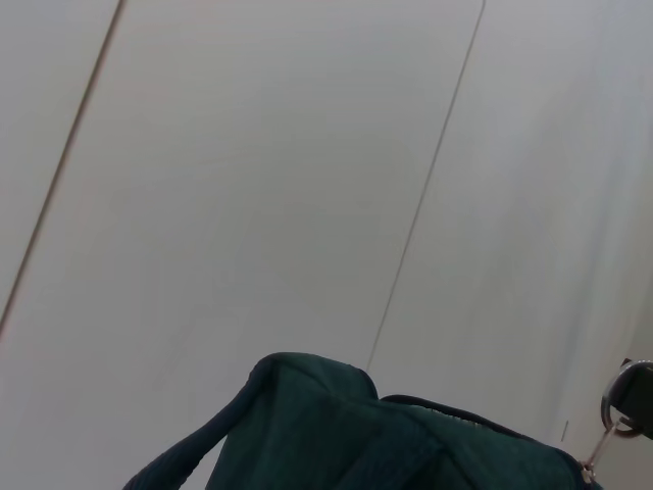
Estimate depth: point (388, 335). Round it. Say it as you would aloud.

Sixty-six centimetres

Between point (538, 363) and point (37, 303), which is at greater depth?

Point (538, 363)

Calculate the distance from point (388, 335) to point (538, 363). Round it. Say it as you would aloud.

Forty-seven centimetres

